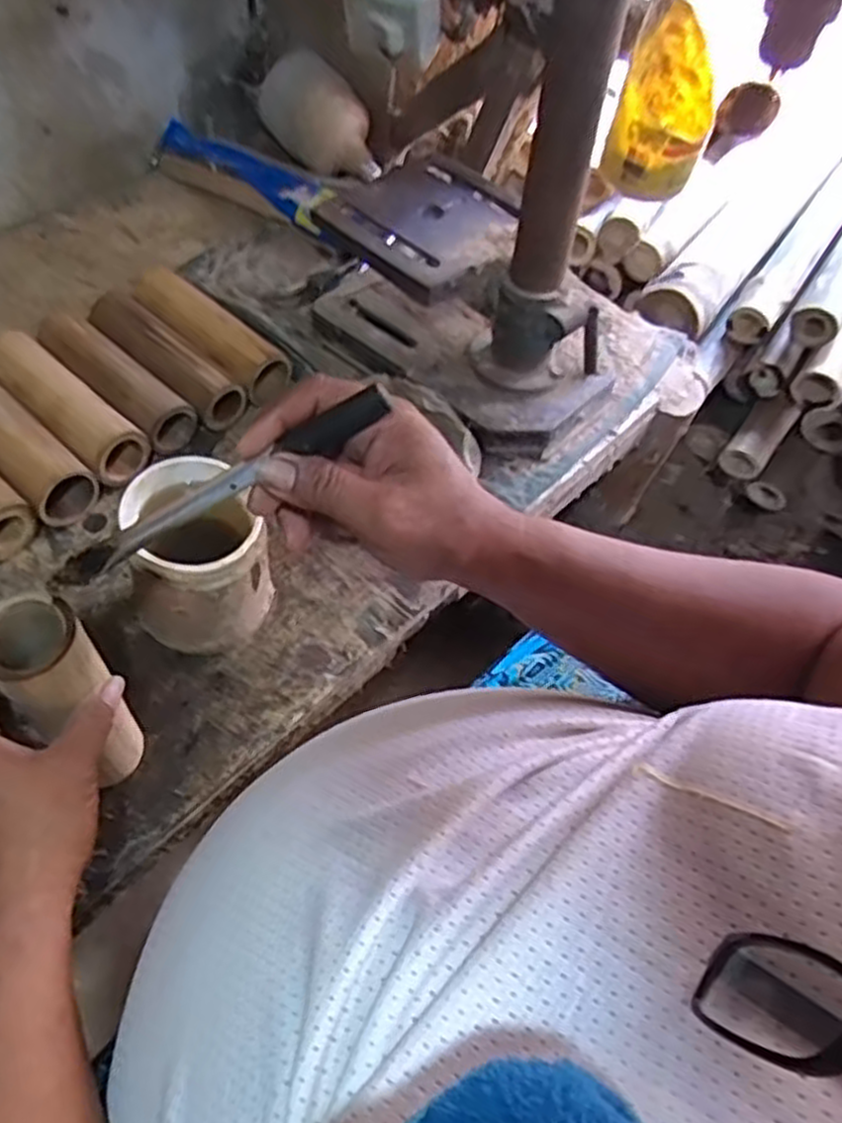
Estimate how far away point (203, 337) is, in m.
0.75
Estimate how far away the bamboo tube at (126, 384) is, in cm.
72.7
